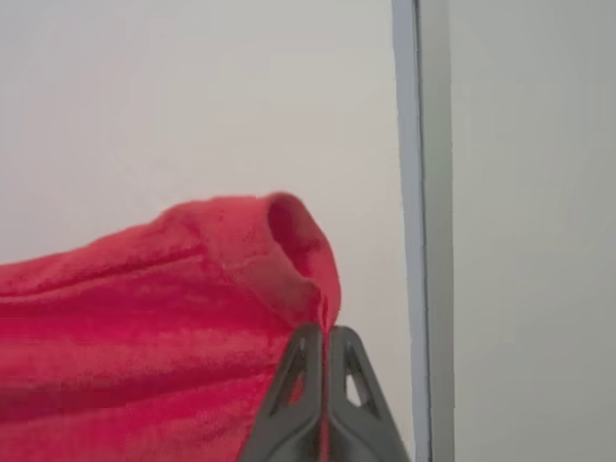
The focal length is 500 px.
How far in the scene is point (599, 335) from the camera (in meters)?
0.331

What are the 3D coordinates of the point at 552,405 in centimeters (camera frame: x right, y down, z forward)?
(17.6, 12.4, 34.0)

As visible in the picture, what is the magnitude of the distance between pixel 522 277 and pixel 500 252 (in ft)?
0.073

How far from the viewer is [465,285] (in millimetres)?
325

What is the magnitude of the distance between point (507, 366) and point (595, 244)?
0.320ft

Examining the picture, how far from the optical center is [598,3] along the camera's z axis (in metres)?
0.350

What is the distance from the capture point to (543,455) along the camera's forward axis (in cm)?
35.2

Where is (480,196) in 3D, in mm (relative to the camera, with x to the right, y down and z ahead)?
(113, -23, 328)

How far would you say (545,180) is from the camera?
0.321 m

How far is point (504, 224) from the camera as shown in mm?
321

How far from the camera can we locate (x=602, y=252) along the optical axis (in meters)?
0.319

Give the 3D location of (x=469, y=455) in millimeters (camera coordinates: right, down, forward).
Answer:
(115, 160, 337)

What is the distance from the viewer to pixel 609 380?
34.1 centimetres

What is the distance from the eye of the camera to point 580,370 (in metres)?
0.336
